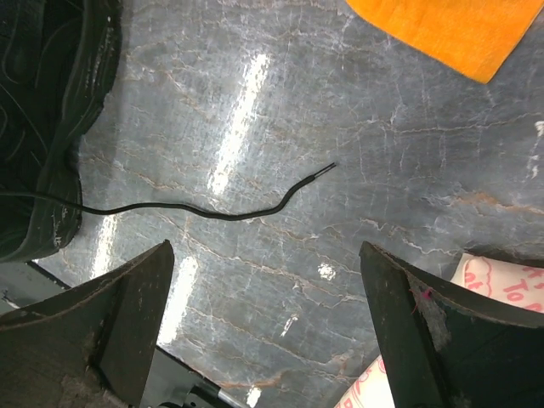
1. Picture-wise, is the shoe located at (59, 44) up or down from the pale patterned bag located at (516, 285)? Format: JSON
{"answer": "up"}
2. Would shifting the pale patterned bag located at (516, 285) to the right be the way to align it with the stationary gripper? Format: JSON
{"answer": false}
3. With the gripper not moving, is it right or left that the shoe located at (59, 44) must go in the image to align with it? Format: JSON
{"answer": "right"}
